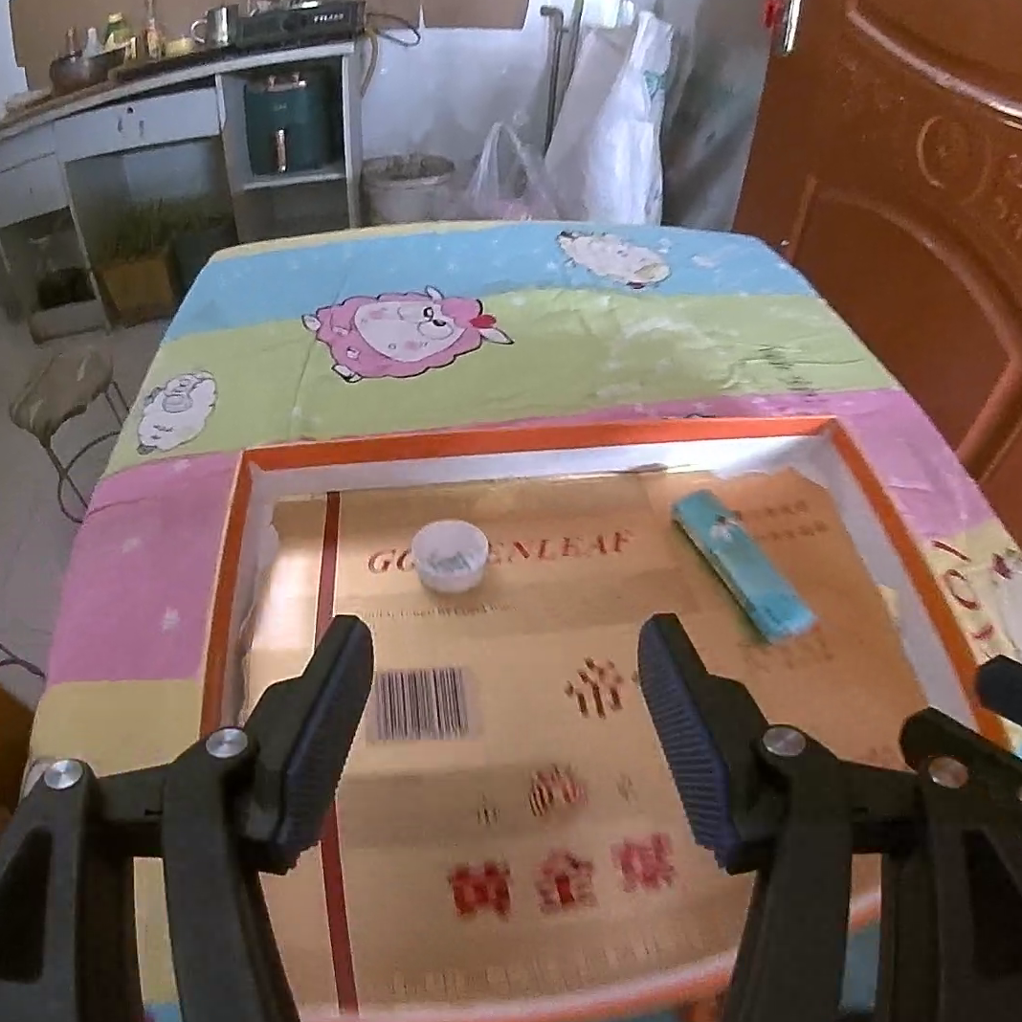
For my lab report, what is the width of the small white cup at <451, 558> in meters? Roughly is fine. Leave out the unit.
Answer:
0.03
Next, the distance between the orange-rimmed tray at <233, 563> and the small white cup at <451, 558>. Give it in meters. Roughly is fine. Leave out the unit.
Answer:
0.09
